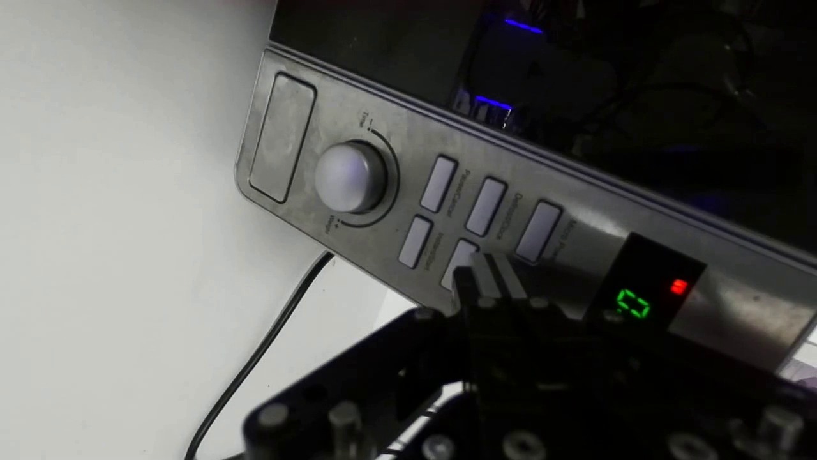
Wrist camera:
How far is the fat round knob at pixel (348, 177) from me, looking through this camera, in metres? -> Roughly 0.184 m.
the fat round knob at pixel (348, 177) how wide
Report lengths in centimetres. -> Roughly 3.2 cm.
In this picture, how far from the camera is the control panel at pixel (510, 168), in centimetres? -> Roughly 16.3 cm.
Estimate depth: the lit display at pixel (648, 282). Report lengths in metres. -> Roughly 0.147 m.
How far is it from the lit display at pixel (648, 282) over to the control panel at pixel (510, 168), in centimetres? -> Roughly 6.0 cm.
